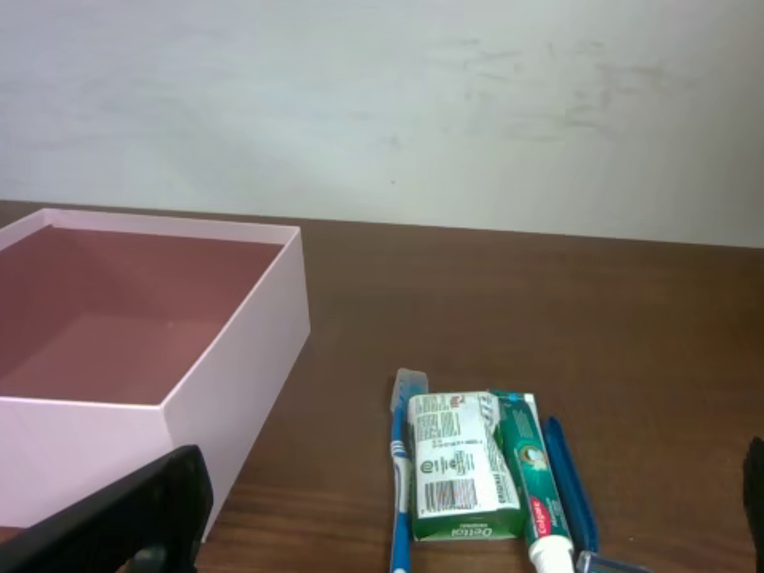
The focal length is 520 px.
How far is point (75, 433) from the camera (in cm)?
22.8
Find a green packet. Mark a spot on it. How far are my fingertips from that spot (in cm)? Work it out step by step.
Where the fingertips would meet: pixel (457, 474), depth ~ 9.5 cm
Green packet: pixel (465, 502), depth ~ 25.3 cm
Forward = object depth - fingertip depth = 25.3 - 9.5 = 15.8 cm
Right of the fingertips ~ 0.3 cm
Down from the fingertips ~ 7.2 cm
Straight-line distance = sqrt(forward**2 + right**2 + down**2) = sqrt(15.8**2 + 0.3**2 + 7.2**2) = 17.4 cm
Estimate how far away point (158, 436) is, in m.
0.224
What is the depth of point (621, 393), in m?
0.377
